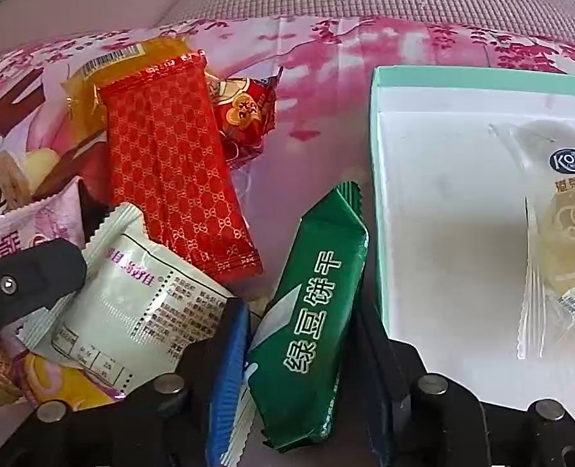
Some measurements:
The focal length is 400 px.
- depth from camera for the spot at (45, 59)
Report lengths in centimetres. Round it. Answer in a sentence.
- From the lens, the spot at (45, 59) is about 35 centimeters away.
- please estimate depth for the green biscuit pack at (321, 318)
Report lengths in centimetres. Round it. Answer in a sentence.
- The camera is separated from the green biscuit pack at (321, 318) by 11 centimeters.
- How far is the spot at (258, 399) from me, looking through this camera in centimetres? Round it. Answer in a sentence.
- The photo places the spot at (258, 399) at a depth of 11 centimeters.
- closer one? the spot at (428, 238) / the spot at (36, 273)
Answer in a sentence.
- In the depth comparison of the spot at (428, 238) and the spot at (36, 273), the closer one is the spot at (36, 273).
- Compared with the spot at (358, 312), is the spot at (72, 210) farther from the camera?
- yes
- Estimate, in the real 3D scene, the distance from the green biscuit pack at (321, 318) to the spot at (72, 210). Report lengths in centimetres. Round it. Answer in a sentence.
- The vector from the green biscuit pack at (321, 318) to the spot at (72, 210) has a length of 10 centimeters.
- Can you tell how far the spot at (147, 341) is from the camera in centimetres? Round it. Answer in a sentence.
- From the viewpoint of this photo, the spot at (147, 341) is 12 centimeters away.
